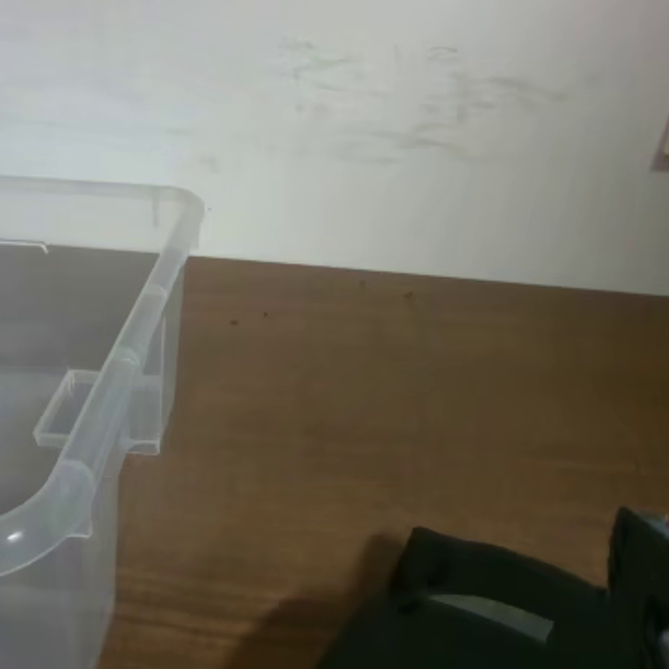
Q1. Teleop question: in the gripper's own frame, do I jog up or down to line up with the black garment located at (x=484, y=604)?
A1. down

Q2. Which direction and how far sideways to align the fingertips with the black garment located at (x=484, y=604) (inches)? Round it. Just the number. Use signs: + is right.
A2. 3

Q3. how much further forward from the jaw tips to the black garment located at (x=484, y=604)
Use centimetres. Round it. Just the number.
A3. 10

